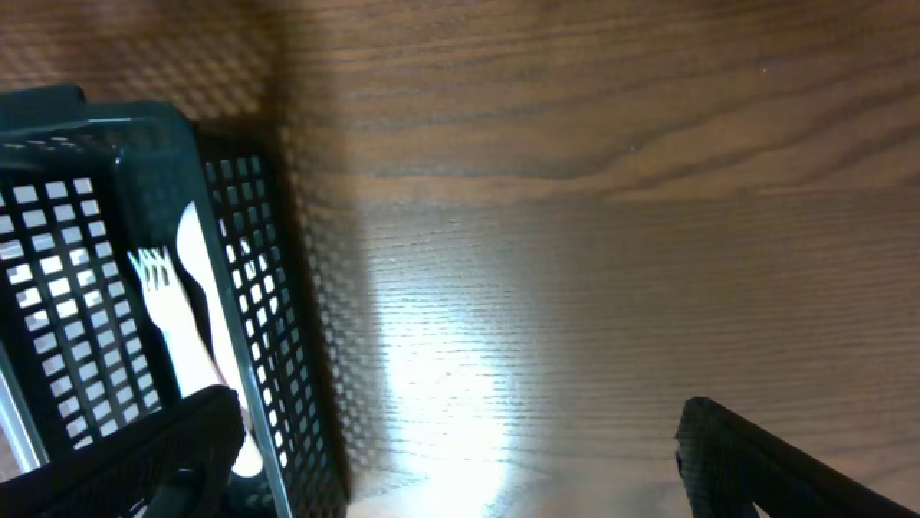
- the black basket located at [104, 170] left-right relation to gripper: left
- end effector approach distance the black basket located at [104, 170]: 19cm
- sideways move to the white fork located at [167, 304]: 17cm to the left
- end effector approach distance the white fork located at [167, 304]: 17cm
